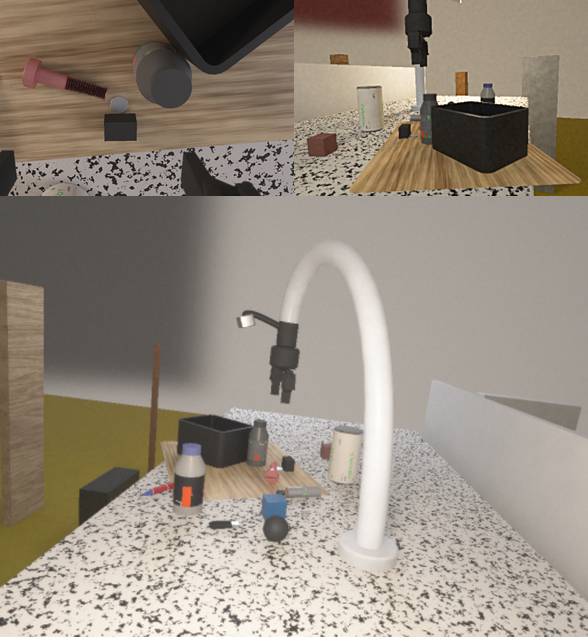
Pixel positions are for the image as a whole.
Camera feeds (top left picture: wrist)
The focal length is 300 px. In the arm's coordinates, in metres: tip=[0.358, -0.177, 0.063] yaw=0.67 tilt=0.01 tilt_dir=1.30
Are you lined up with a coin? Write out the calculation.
Coin: pixel (119, 104)
Going straight down, the gripper lands at: (106, 91)
Gap right in the image ≈ 0.014 m
Gap up in the image ≈ -0.019 m
Image right, in the arm's axes = (cos(yaw), sin(yaw)) = (cos(0.67), sin(0.67)) = (0.784, 0.621)
Image up, in the arm's axes = (-sin(yaw), cos(yaw)) = (-0.621, 0.784)
Move = gap right × image right + gap up × image up = 0.014 × (0.784, 0.621) + (-0.019) × (-0.621, 0.784) = (0.023, -0.006) m
Goal = tip + move = (0.358, -0.177) + (0.023, -0.006) = (0.381, -0.183) m
Length of the move = √(0.023² + (-0.006)²) = 0.024 m
Lined up (within 0.02 m)? 0.024 ≥ 0.02, so no
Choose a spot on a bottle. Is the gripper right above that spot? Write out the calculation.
Bottle: pixel (161, 74)
Going straight down, the gripper lands at: (106, 91)
Gap right in the image ≈ 0.043 m
Gap up in the image ≈ 0.038 m
Image right, in the arm's axes = (cos(yaw), sin(yaw)) = (cos(0.67), sin(0.67)) = (0.784, 0.621)
Image up, in the arm's axes = (-sin(yaw), cos(yaw)) = (-0.621, 0.784)
Move = gap right × image right + gap up × image up = 0.043 × (0.784, 0.621) + 0.038 × (-0.621, 0.784) = (0.010, 0.056) m
Goal = tip + move = (0.358, -0.177) + (0.010, 0.056) = (0.368, -0.121) m
Length of the move = √(0.010² + 0.056²) = 0.057 m
Lined up (within 0.02 m)? 0.057 ≥ 0.02, so no
